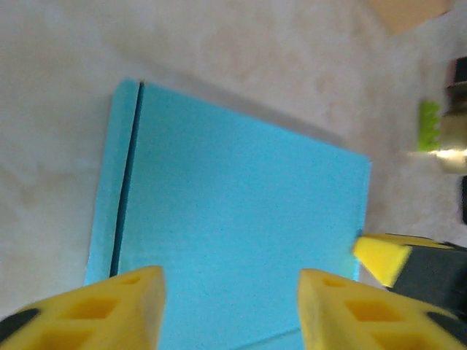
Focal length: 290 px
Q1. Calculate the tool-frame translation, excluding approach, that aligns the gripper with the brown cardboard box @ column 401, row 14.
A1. Right by 165 millimeters, then up by 93 millimeters

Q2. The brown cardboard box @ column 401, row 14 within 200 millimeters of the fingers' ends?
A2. No

